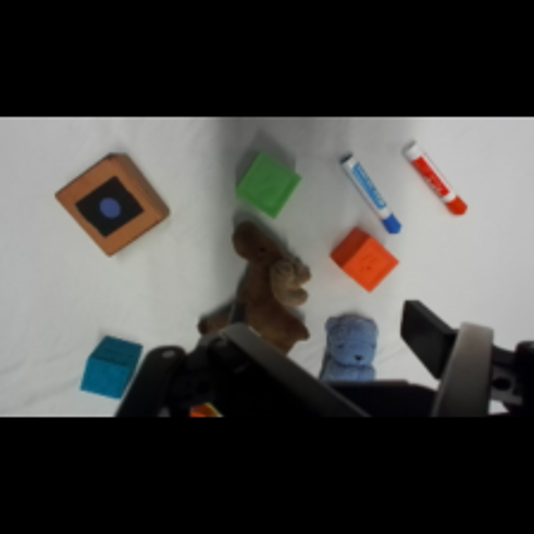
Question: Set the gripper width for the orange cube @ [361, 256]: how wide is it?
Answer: 6.8 cm

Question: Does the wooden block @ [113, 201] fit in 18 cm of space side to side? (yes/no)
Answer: yes

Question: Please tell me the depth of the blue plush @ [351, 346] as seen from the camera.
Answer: 40.4 cm

